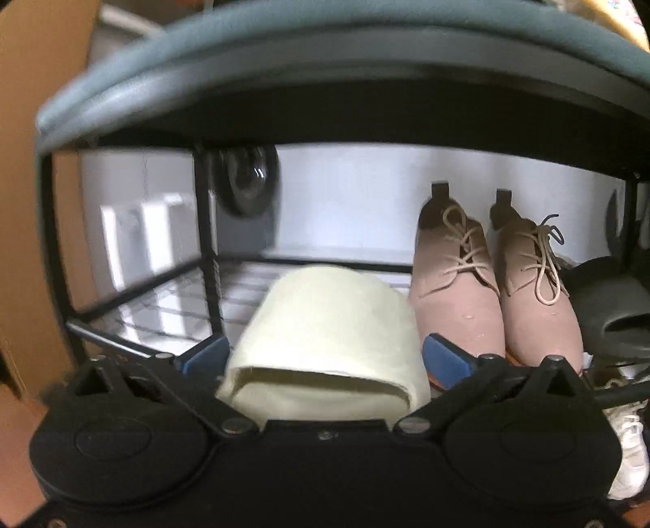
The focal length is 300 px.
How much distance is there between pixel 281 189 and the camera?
1.567 meters

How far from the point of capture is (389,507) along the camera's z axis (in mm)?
35

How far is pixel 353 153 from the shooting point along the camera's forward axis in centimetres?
146.1

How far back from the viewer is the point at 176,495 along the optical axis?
34 millimetres

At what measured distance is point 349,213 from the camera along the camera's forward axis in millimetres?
1545

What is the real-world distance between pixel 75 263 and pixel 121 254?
0.400 ft

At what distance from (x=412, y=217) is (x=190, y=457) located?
1538 millimetres

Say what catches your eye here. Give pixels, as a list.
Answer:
- dark clog [609,308]
- cream slipper [325,332]

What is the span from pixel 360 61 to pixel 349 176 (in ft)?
4.741

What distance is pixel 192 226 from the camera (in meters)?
0.660

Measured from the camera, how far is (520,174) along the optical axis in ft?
4.302

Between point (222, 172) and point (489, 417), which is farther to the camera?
point (222, 172)

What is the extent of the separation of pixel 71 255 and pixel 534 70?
0.778 meters

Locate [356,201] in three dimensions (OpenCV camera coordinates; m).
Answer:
(0.153, -0.324, 1.521)

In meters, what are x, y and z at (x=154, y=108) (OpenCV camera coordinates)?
(-0.093, -0.085, 0.129)

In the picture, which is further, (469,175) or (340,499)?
(469,175)

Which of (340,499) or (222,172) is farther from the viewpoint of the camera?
(222,172)

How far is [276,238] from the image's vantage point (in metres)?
1.649
